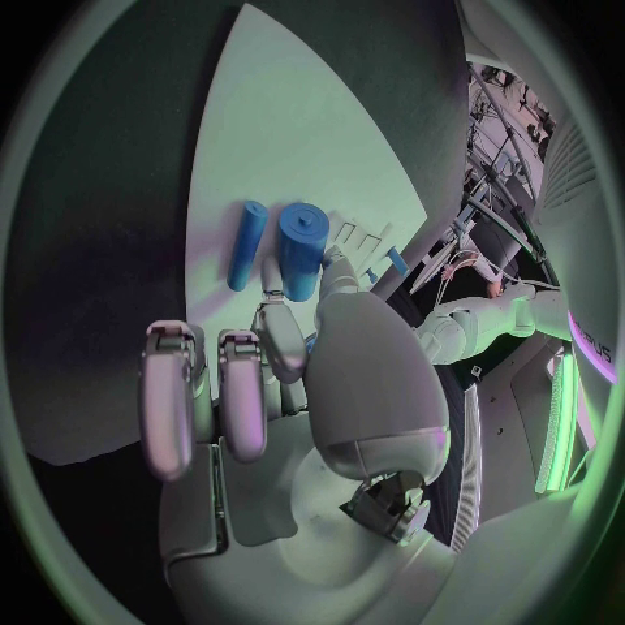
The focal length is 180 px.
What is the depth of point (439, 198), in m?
0.269
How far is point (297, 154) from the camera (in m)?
0.087
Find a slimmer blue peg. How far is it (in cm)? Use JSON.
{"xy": [245, 244], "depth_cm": 9.5}
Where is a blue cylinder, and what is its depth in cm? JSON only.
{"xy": [302, 251], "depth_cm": 10.4}
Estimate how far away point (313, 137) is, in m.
0.084
